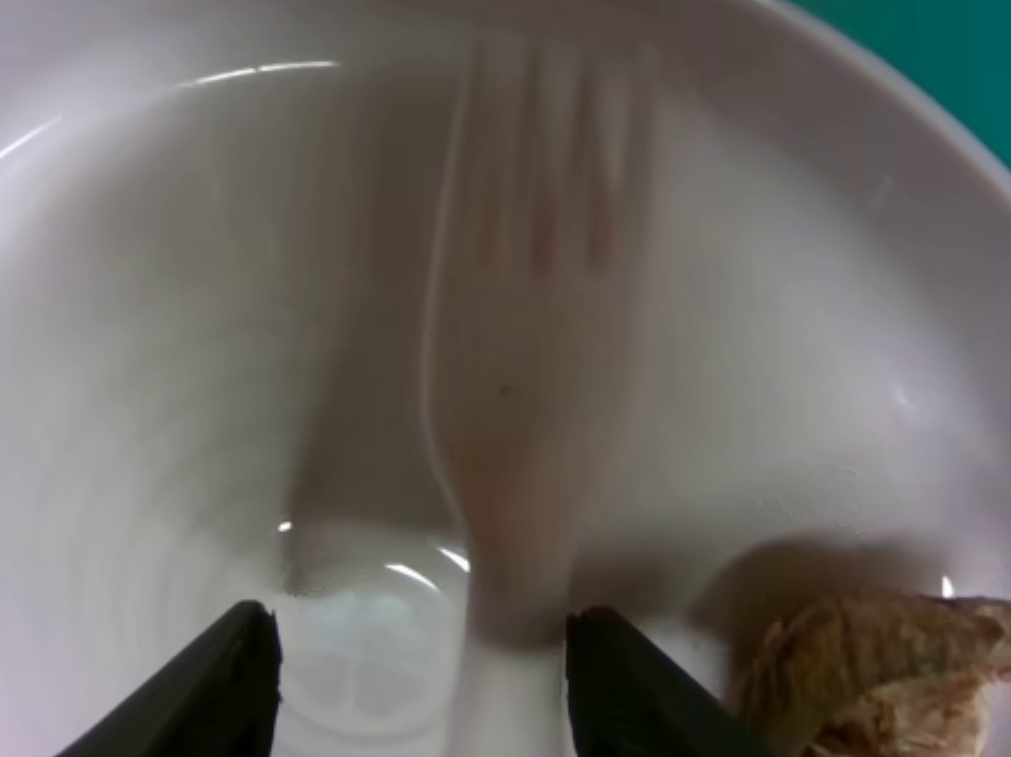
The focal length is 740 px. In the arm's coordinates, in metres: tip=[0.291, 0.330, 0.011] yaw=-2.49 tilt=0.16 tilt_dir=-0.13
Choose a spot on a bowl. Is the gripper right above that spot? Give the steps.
Bowl: pixel (65, 206)
Spot straight below the gripper: (427, 597)
Error right in the image ≈ -0.045 m
Error up in the image ≈ 0.055 m
Image right, in the arm's axes = (cos(yaw), sin(yaw)) = (cos(-2.49), sin(-2.49)) = (-0.795, -0.606)
Image up, in the arm's axes = (-sin(yaw), cos(yaw)) = (0.606, -0.795)
Move = error right × image right + error up × image up = -0.045 × (-0.795, -0.606) + 0.055 × (0.606, -0.795) = (0.069, -0.016) m
Goal = tip + move = (0.291, 0.330) + (0.069, -0.016) = (0.360, 0.314) m
Length of the move = √(0.069² + (-0.016)²) = 0.071 m
Lined up (within 0.02 m)? 0.071 ≥ 0.02, so no
